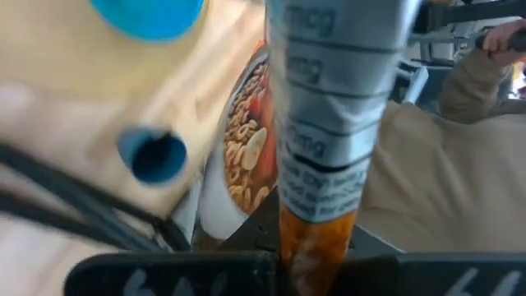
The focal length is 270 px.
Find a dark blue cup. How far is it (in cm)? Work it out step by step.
Location: (153, 156)
Opposite edges: (151, 128), (151, 186)
Size in pixels = 186 − 128 = 58 px
Real size ≈ 7.9 cm
Distance from the camera = focal length × real size / size in pixels = 270 × 7.9 / 58 = 36.8 cm
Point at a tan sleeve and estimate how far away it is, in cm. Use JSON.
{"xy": [460, 90], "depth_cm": 68.0}
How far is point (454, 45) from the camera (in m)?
2.351
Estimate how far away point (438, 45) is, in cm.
241.7
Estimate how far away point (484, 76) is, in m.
0.636
